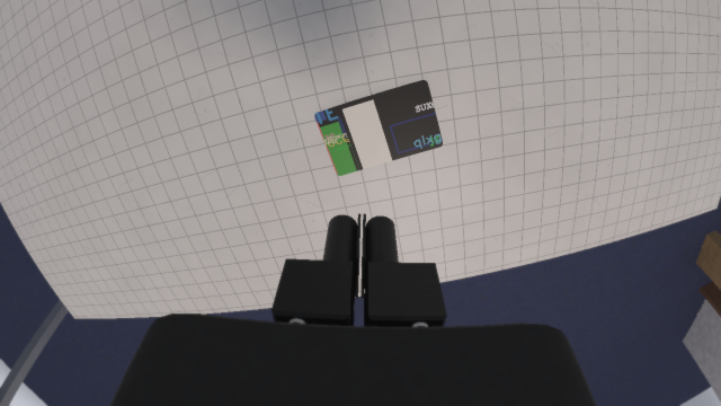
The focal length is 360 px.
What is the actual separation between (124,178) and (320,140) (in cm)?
18.8

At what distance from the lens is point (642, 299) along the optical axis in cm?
165.5

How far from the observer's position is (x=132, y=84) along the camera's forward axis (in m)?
0.237

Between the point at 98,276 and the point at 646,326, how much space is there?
280.0 centimetres

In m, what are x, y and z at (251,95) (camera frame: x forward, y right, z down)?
(0.247, -0.080, -0.079)

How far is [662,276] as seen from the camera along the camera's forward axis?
1.573m

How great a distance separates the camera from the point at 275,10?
218mm

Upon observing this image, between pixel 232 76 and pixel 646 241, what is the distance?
1.995 metres

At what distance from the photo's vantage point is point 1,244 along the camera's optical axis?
1.443 meters

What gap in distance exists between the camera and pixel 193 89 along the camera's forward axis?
243mm

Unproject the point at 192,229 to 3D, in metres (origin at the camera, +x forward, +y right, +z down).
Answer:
(0.306, -0.156, 0.024)

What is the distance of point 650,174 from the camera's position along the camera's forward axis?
27.8 cm

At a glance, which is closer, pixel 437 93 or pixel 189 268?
pixel 437 93

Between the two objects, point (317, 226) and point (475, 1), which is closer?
point (475, 1)

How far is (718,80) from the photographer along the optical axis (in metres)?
0.223

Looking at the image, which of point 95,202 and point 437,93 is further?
point 95,202

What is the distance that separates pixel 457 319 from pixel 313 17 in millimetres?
1654
